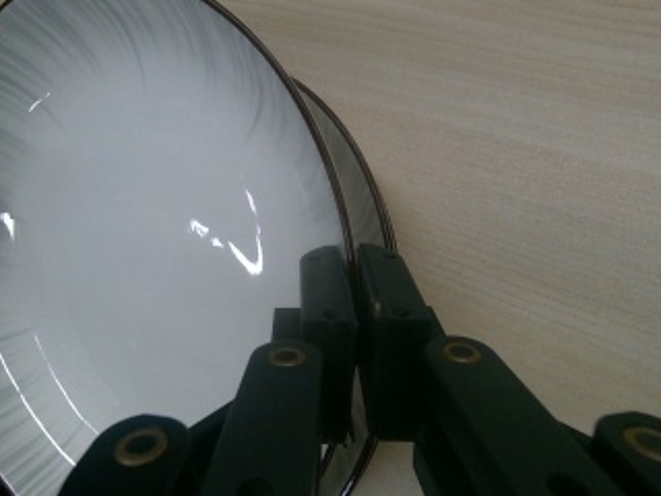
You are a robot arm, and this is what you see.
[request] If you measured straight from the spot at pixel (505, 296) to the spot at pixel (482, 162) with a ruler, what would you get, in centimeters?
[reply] 4.5 cm
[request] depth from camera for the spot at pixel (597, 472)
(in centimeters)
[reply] 4.8 cm
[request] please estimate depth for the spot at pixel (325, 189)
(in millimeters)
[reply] 122 mm
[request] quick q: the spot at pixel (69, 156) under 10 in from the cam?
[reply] yes
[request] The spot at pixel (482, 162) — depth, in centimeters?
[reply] 15.3 cm
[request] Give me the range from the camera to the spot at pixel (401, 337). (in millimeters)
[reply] 75 mm
